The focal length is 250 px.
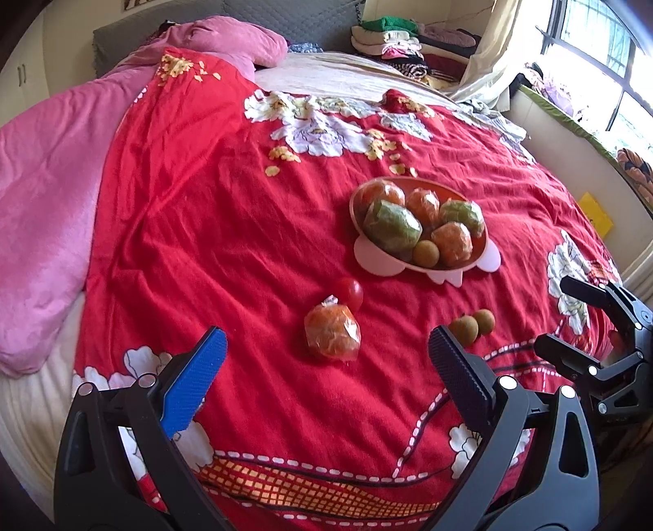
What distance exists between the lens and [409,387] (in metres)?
0.156

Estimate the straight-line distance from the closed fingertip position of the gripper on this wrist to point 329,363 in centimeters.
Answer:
4.5

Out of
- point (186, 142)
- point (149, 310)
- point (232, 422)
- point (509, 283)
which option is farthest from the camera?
point (186, 142)

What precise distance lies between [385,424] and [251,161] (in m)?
0.299

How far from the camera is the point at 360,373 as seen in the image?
161mm

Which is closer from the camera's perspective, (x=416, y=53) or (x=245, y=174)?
(x=245, y=174)

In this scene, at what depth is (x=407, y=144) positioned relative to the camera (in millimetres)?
343

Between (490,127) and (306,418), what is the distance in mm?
747

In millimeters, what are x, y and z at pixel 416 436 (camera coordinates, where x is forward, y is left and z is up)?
(132, -62, -119)

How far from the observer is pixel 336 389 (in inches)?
5.76

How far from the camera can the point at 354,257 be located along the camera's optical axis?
20.7 cm

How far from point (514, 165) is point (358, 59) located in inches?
48.26

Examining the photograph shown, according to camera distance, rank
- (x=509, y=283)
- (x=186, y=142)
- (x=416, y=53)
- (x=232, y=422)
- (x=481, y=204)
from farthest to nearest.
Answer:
(x=416, y=53)
(x=481, y=204)
(x=186, y=142)
(x=509, y=283)
(x=232, y=422)

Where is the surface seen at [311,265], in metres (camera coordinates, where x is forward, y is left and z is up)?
(0.204, 0.012, -0.003)

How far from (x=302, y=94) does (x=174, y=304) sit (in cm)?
50.9

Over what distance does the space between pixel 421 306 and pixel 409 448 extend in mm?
112

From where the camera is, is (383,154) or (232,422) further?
(383,154)

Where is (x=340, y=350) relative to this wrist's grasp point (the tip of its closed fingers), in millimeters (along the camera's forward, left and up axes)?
(18, -10, -20)

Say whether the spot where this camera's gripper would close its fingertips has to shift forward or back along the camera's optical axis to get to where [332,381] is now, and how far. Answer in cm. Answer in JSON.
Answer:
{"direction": "forward", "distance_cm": 2.0}

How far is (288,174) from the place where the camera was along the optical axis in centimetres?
26.5

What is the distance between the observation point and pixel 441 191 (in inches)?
10.71

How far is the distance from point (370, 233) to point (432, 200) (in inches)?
3.20

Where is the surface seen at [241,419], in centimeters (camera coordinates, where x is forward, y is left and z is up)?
(12.3, 5.1, -9.5)

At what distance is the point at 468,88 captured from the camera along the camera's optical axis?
1156mm

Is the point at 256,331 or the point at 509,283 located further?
the point at 509,283

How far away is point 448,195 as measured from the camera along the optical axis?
0.882ft

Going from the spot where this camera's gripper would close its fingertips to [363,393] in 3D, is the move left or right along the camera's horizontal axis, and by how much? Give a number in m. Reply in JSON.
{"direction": "right", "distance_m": 0.025}
